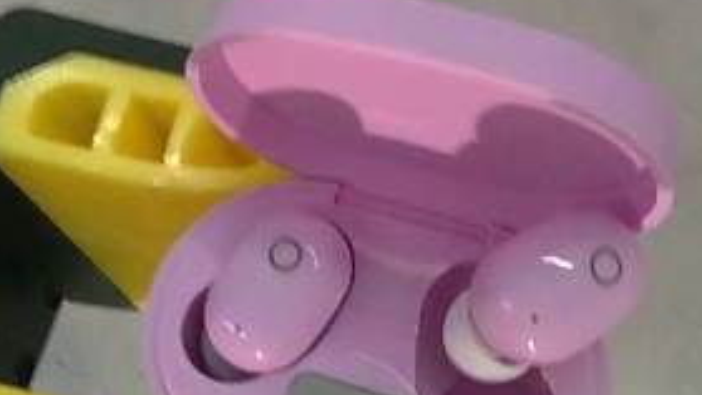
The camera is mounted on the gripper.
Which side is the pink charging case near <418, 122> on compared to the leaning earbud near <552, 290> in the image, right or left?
Left

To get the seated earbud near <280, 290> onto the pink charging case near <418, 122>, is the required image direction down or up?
Up

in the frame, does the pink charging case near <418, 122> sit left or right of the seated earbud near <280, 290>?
Right

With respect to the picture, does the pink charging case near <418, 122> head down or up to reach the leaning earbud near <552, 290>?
Down

